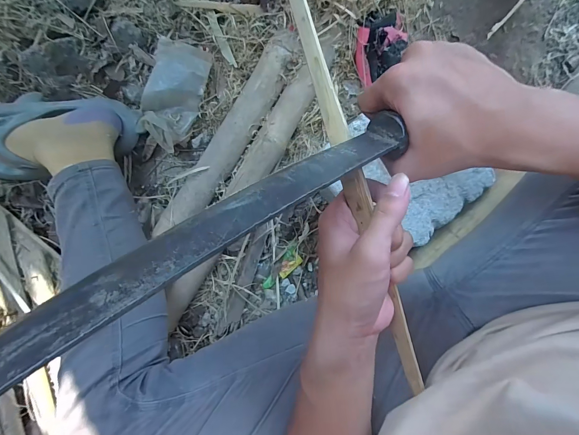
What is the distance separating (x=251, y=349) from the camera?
0.36m

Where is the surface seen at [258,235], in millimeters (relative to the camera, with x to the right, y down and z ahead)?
(-52, 29, 512)

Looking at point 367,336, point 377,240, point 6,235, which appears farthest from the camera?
point 6,235

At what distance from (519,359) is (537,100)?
0.19m

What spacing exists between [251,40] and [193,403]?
488 millimetres

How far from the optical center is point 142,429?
0.31 metres

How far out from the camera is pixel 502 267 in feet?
1.00

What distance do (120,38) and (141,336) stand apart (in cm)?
44.9

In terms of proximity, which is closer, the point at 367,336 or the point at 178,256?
the point at 178,256

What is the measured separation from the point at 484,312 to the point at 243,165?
0.36 m

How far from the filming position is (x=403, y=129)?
0.21 metres

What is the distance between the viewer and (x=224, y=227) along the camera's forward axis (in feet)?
0.54

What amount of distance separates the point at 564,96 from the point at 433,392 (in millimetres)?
235

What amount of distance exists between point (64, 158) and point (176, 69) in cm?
21.1

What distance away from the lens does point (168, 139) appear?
1.639 feet

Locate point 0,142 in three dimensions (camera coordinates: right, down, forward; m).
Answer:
(-0.420, -0.109, 0.431)

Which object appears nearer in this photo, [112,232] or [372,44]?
[112,232]

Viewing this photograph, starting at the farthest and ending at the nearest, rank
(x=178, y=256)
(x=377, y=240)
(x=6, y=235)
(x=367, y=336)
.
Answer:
(x=6, y=235) > (x=367, y=336) > (x=377, y=240) > (x=178, y=256)

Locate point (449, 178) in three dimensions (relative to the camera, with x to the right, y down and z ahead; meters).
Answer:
(0.220, -0.054, 0.429)

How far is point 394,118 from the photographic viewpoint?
21.7 centimetres

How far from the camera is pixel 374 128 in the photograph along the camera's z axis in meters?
0.23

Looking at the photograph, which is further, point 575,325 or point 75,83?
point 75,83

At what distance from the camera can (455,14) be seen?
1.653 ft
